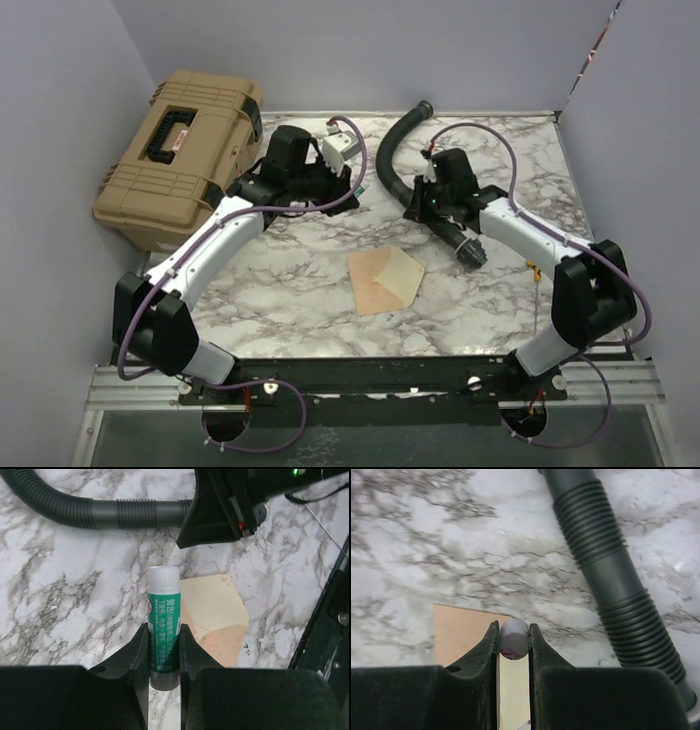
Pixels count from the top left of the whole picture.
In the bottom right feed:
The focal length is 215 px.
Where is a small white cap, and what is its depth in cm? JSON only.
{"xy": [513, 639], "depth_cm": 13.1}
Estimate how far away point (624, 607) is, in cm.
16.8
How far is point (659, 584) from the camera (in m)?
0.206
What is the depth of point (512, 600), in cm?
25.4
